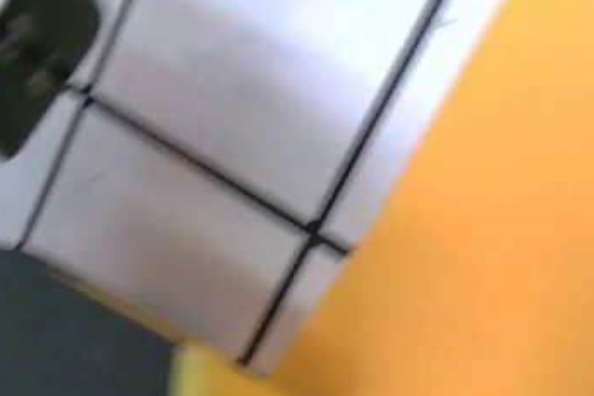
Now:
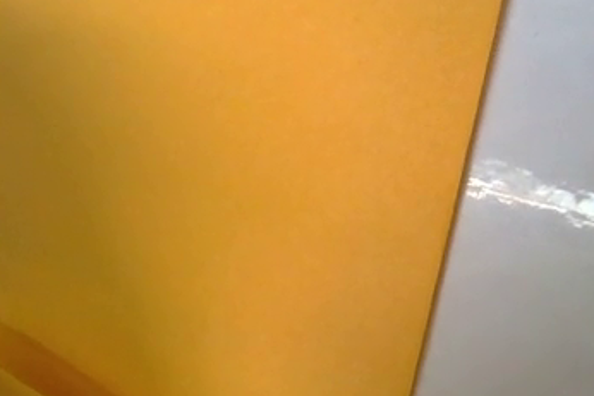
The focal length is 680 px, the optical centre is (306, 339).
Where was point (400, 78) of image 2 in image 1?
out of view
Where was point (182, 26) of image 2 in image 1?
out of view
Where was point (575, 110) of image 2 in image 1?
out of view
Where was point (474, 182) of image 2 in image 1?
out of view
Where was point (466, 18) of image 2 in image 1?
out of view
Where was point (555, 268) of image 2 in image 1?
out of view
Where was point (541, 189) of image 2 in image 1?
out of view
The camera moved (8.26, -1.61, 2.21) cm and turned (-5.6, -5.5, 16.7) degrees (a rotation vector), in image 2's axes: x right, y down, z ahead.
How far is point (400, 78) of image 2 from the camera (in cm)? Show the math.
Same point in image 1: out of view, so can't triangulate
Depth by eye ≈ 7.7 cm
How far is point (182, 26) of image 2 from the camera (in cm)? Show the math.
Same point in image 1: out of view, so can't triangulate
Depth by eye ≈ 9.5 cm
